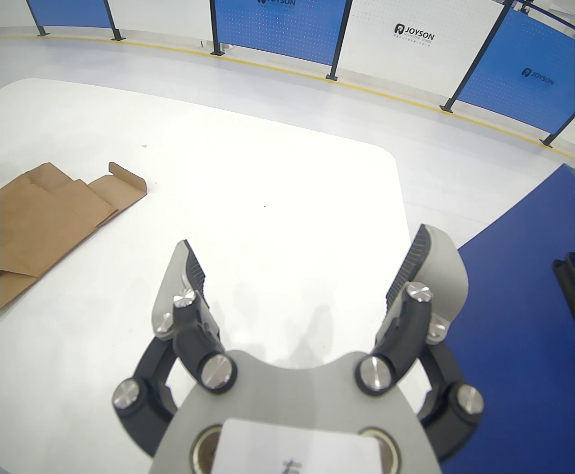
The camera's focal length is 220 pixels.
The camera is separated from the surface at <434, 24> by 76.0 inches.
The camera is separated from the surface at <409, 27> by 79.5 inches.
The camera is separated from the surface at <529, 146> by 96.0 inches.
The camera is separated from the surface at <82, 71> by 83.8 inches.
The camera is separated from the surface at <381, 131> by 81.3 inches.
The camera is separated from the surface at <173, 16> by 96.7 inches.
